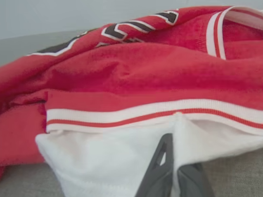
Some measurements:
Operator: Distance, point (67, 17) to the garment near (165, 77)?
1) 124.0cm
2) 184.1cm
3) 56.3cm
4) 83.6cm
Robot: 3
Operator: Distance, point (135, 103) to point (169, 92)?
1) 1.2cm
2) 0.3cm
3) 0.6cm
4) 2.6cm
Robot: 4
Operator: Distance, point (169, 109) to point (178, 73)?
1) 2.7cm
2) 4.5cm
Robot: 1
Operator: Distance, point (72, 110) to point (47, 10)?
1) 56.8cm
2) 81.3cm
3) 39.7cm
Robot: 1
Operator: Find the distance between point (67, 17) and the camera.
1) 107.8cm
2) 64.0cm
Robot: 2
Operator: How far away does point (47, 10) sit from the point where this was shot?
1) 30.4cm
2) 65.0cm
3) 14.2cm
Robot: 2
